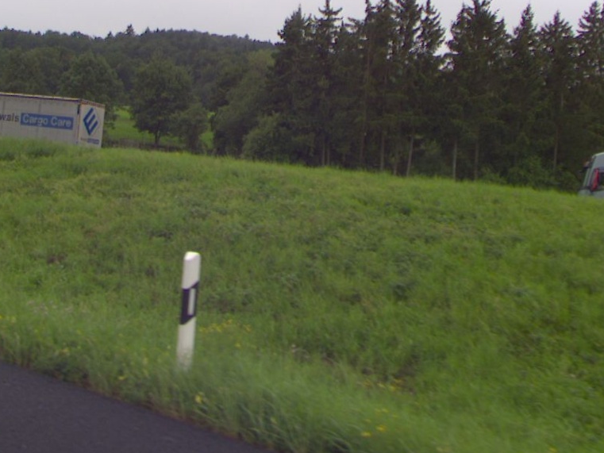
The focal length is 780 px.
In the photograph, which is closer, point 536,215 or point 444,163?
point 536,215

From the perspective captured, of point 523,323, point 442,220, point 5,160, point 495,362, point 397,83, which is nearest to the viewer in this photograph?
point 495,362

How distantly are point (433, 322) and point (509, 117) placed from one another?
62.8 metres

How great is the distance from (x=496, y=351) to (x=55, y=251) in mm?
5939

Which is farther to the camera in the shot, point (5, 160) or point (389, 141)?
point (389, 141)

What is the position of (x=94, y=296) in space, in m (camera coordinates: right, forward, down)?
(-2.44, 9.03, 0.79)

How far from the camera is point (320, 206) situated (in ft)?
41.5

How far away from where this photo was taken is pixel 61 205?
39.8 ft

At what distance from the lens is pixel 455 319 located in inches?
350

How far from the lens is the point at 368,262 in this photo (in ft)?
33.4

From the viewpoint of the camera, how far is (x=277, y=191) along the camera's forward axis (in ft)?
44.9

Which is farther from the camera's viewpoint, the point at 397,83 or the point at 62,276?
the point at 397,83

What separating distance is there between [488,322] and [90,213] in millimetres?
6321

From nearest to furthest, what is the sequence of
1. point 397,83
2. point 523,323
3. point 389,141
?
1. point 523,323
2. point 397,83
3. point 389,141

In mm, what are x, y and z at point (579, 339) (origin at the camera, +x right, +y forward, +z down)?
(2769, 8484, 1084)

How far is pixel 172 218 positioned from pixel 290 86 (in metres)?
50.7

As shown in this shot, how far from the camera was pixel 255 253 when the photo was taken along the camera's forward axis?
1044cm

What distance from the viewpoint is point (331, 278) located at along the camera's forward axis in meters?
9.66

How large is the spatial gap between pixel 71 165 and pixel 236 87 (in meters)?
64.9

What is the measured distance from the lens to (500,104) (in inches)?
2696

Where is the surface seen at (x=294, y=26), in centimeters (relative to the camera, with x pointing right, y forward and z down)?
(-86, 7544, -1862)

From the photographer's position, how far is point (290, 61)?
72.9 meters

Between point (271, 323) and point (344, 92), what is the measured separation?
2327 inches
